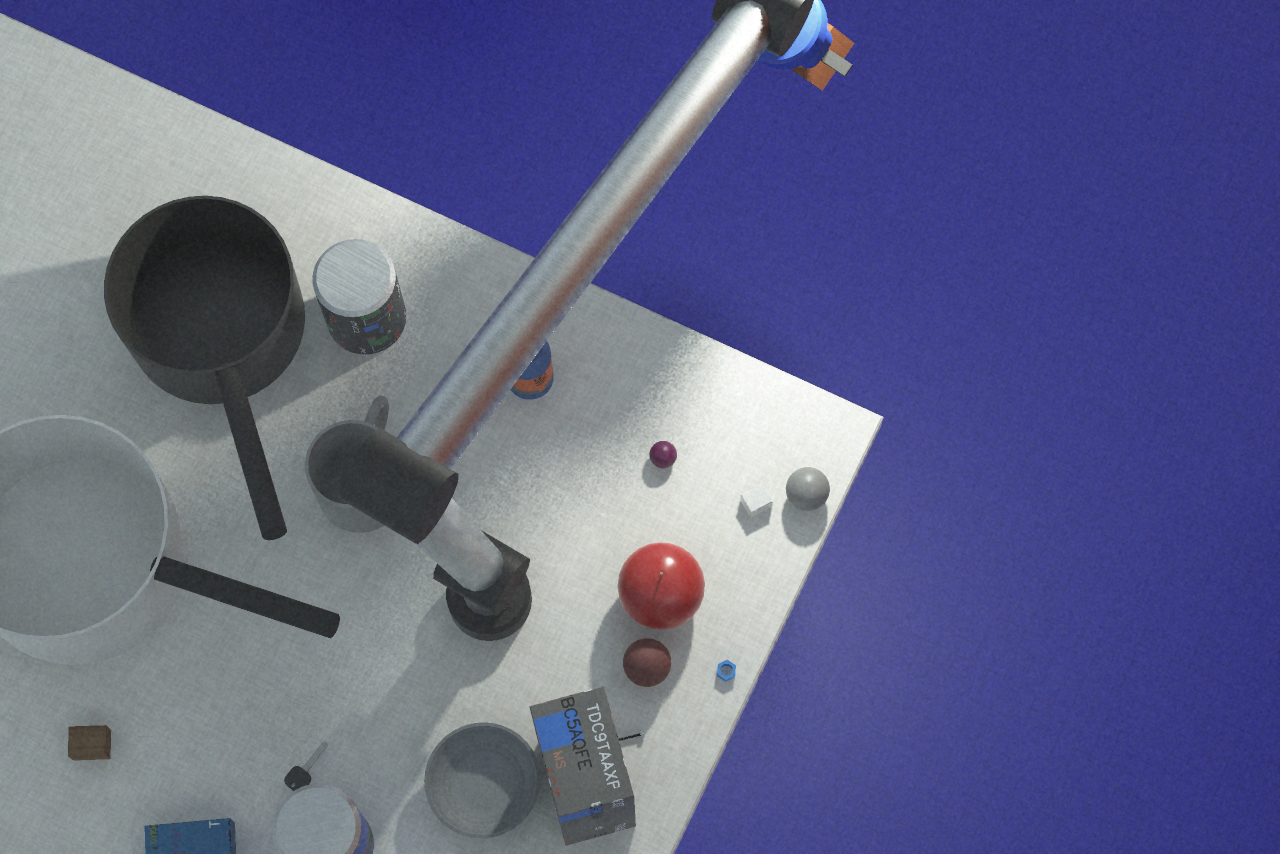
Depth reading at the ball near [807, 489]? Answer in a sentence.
The distance from the camera to the ball near [807, 489] comes out to 7.4 ft.
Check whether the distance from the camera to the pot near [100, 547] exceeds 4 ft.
Yes.
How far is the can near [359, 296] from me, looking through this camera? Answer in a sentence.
In camera coordinates, the can near [359, 296] has a depth of 7.4 ft.
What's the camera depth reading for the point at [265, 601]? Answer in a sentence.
Seen from the camera, the point at [265, 601] lies at a depth of 7.0 ft.
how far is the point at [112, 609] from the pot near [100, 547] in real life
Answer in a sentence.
Taking depth into account, the pot near [100, 547] and the point at [112, 609] are 0.2 ft apart.
